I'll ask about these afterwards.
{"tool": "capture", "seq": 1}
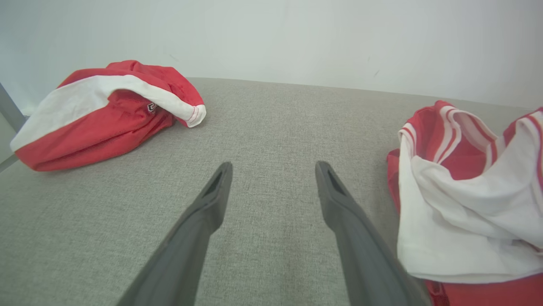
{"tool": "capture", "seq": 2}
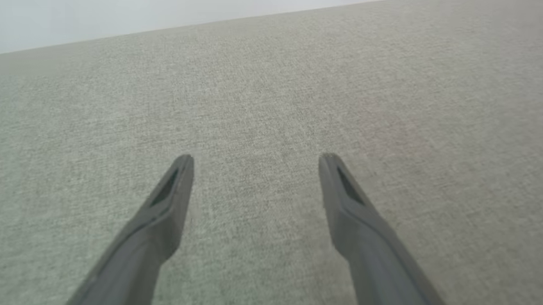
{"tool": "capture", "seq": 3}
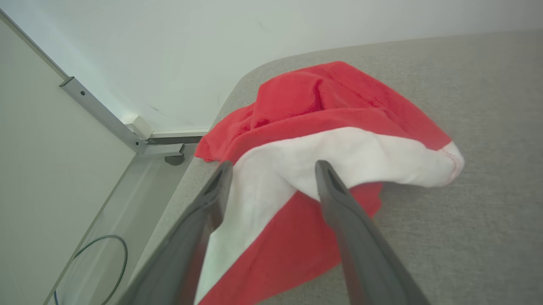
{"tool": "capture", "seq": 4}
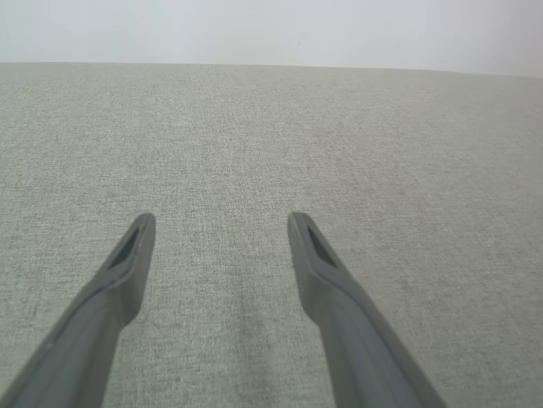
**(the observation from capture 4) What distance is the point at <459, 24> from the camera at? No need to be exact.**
The point at <459, 24> is at a depth of 62 cm.

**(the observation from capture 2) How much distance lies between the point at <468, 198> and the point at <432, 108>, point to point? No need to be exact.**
The point at <468, 198> and the point at <432, 108> are 6 cm apart.

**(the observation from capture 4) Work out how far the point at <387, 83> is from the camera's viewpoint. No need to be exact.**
In camera coordinates, the point at <387, 83> has a depth of 38 cm.

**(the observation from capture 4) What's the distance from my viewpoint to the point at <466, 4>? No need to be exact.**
From the look of it, the point at <466, 4> is 60 cm from the camera.

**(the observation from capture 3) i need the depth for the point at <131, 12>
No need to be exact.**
From where the picture was taken, the point at <131, 12> is about 46 cm away.

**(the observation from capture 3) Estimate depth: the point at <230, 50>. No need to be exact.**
The distance from the camera to the point at <230, 50> is 49 cm.

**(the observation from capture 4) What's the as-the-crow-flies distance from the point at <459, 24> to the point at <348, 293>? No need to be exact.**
A string stretched from the point at <459, 24> to the point at <348, 293> would measure 71 cm.

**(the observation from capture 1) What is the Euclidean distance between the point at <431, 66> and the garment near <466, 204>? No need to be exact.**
As the crow flies, the point at <431, 66> to the garment near <466, 204> is 58 cm.

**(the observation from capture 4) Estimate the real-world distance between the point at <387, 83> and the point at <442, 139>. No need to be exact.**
The distance separating the point at <387, 83> and the point at <442, 139> is roughly 12 cm.

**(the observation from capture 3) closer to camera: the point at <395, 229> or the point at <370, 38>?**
Of the point at <395, 229> and the point at <370, 38>, the one in front from the camera's view is the point at <395, 229>.

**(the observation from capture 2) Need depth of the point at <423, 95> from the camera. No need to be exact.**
The picture puts the point at <423, 95> at a depth of 19 cm.

